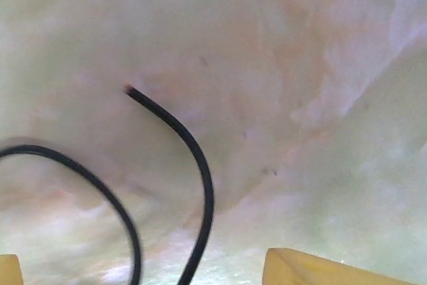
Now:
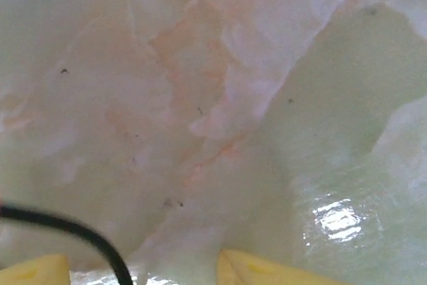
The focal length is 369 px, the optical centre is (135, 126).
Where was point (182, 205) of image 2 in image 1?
[276, 173]
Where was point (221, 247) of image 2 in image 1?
[301, 211]
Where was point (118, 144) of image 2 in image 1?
[234, 121]
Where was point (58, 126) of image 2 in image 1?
[191, 102]
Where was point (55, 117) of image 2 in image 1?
[189, 94]
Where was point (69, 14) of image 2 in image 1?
[215, 21]
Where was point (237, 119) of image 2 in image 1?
[326, 113]
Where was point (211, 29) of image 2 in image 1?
[317, 47]
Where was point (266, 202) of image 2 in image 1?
[339, 178]
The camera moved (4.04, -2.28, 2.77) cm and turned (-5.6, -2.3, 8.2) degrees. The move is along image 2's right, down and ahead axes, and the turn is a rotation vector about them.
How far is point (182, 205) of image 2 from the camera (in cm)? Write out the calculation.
Match in image 1: (276, 173)
Lens distortion: small
With the camera's turn undone = (276, 173) rotated by (5.6, 2.3, -8.2) degrees = (295, 115)
Parallax in x = 295 - 182 = 113 px
Pixels from centre = 295 - 135 = 160 px
Depth = (focal length * move right - pixels from centre * move ahead) / parallax = (369 * 4.04 - 160 * 2.77) / 113 = (1490.76 - 443.2) / 113 = 1047.56 / 113 = 9.3 cm
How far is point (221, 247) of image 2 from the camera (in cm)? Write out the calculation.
Match in image 1: (301, 211)
Lens distortion: small
With the camera's turn undone = (301, 211) rotated by (5.6, 2.3, -8.2) degrees = (325, 150)
Parallax in x = 325 - 221 = 104 px
Pixels from centre = 325 - 135 = 190 px
Depth = (focal length * move right - pixels from centre * move ahead) / parallax = (369 * 4.04 - 190 * 2.77) / 104 = (1490.76 - 526.3) / 104 = 964.46 / 104 = 9.3 cm
